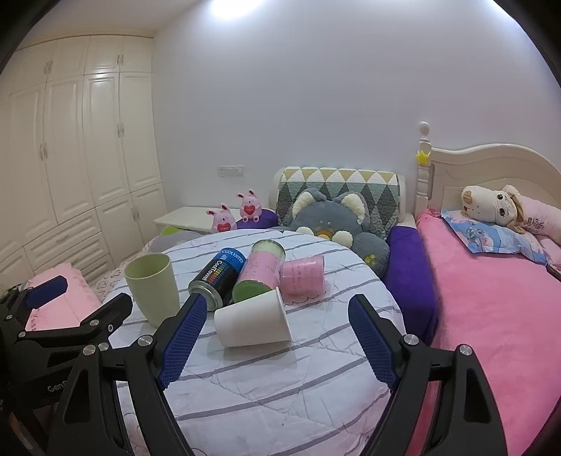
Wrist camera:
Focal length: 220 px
(1) Distance, the spot at pixel <394, 226> to the spot at pixel <169, 292>?
1: 581 mm
2: 971 mm
3: 1625 mm
Solution: 2: 971 mm
(2) the camera and the spot at pixel <237, 113> less than 720 mm apart?
1: Yes
2: No
Solution: 2: No
(3) What depth does the camera see the spot at pixel <338, 262> at?
1: 836 mm
2: 427 mm
Solution: 2: 427 mm
